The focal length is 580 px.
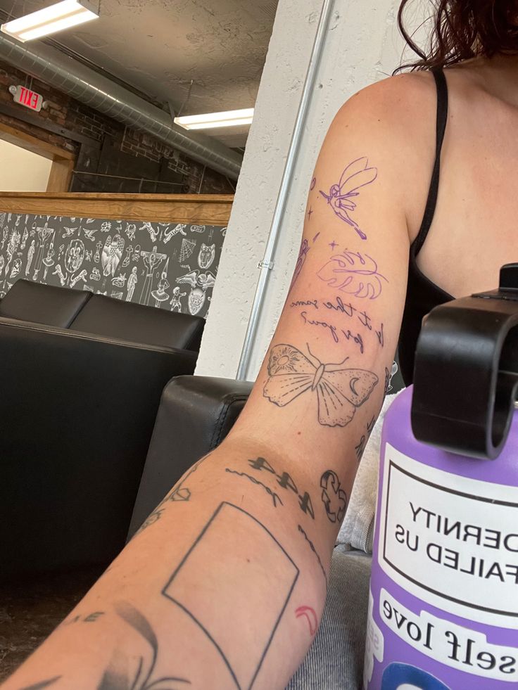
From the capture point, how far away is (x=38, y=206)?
15.4 feet

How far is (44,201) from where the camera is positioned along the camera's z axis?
459cm

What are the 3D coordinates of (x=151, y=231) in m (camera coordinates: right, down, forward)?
(-0.66, -0.69, 3.53)

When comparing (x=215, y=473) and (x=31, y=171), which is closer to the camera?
(x=215, y=473)

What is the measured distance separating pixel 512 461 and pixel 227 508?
7.1 inches

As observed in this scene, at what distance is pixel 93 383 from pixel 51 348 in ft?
0.52

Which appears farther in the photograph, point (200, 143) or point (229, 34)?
point (200, 143)

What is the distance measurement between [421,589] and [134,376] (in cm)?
140

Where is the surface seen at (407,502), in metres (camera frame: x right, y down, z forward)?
(0.07, 0.08, 0.29)

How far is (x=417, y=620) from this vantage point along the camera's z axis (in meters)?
0.29

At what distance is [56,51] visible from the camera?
23.7 ft

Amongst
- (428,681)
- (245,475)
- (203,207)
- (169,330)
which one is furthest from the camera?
(203,207)

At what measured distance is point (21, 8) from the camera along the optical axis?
6422 millimetres

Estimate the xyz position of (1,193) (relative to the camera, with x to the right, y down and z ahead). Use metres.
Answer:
(-2.34, -1.38, 5.23)

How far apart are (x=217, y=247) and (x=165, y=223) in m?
0.55

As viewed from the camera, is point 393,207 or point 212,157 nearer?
point 393,207

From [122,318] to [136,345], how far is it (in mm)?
1236

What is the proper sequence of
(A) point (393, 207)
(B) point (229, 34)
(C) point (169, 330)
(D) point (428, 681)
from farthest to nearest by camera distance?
(B) point (229, 34)
(C) point (169, 330)
(A) point (393, 207)
(D) point (428, 681)

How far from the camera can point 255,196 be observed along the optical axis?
64.5 inches

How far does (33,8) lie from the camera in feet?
20.9

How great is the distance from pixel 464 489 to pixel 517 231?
1.68ft

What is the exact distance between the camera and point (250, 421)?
0.49 metres

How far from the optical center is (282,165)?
5.22 feet
